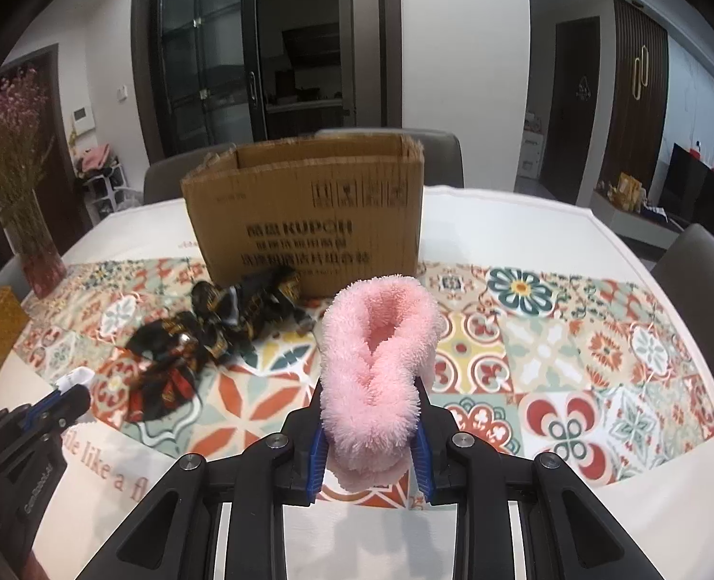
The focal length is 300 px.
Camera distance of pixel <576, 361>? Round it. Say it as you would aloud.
Twenty-three centimetres
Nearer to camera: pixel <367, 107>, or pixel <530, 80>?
Pixel <367, 107>
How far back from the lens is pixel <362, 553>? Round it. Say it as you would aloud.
Thirteen centimetres
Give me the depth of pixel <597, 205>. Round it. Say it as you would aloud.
One hundred seventy-four centimetres
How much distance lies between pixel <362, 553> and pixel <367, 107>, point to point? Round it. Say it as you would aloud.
One hundred sixty-seven centimetres
